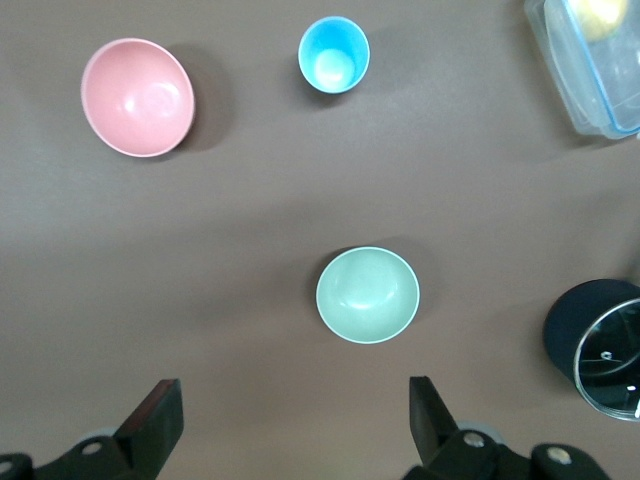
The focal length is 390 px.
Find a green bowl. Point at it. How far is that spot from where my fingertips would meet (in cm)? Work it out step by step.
Where the fingertips would meet: at (296, 382), depth ~ 16.4 cm
Green bowl: at (367, 294), depth ~ 55.7 cm
Forward = object depth - fingertip depth = 55.7 - 16.4 = 39.3 cm
Right of the fingertips ~ 7.6 cm
Down from the fingertips ~ 1.6 cm
Straight-line distance = sqrt(forward**2 + right**2 + down**2) = sqrt(39.3**2 + 7.6**2 + 1.6**2) = 40.1 cm
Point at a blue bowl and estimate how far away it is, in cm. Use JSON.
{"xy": [334, 45], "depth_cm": 47.4}
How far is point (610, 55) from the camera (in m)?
0.421
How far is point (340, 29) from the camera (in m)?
0.435
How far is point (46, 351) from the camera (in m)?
0.601
